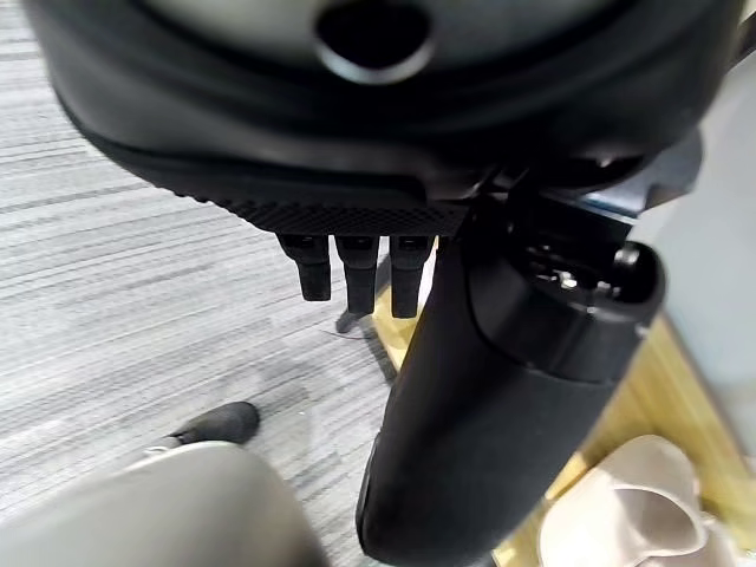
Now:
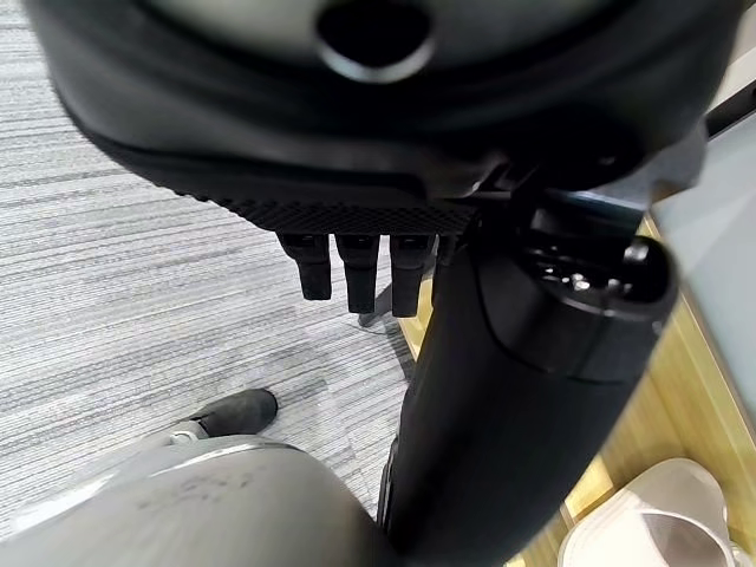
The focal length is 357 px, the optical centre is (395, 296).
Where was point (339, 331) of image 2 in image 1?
[317, 339]
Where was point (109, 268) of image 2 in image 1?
[79, 292]
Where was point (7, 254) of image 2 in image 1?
out of view
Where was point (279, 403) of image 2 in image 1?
[260, 414]
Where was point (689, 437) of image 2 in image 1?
[657, 416]
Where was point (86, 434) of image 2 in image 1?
[67, 458]
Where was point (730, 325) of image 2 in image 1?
[685, 305]
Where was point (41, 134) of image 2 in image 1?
[5, 162]
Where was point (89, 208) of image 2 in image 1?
[55, 234]
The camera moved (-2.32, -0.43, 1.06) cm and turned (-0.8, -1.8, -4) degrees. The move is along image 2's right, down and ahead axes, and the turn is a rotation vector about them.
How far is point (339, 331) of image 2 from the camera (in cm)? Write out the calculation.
In image 1: (317, 339)
Lens distortion: small
Without the rotation = (317, 339) rotated by (0.8, 1.8, 4) degrees = (326, 329)
Parallax in x = 326 - 339 = -13 px
Pixels from centre = 326 - 395 = -69 px
Depth = (focal length * move right - pixels from centre * move ahead) / parallax = (357 * (-2.32) - (-69) * 1.06) / (-13) = (-828.24 - (-73.14)) / (-13) = -755.1 / (-13) = 58.1 cm
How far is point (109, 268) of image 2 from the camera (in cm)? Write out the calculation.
In image 1: (79, 292)
Lens distortion: small
Without the rotation = (79, 292) rotated by (0.8, 1.8, 4) degrees = (99, 266)
Parallax in x = 99 - 109 = -10 px
Pixels from centre = 99 - 395 = -296 px
Depth = (focal length * move right - pixels from centre * move ahead) / parallax = (357 * (-2.32) - (-296) * 1.06) / (-10) = (-828.24 - (-313.76)) / (-10) = -514.48 / (-10) = 51.4 cm
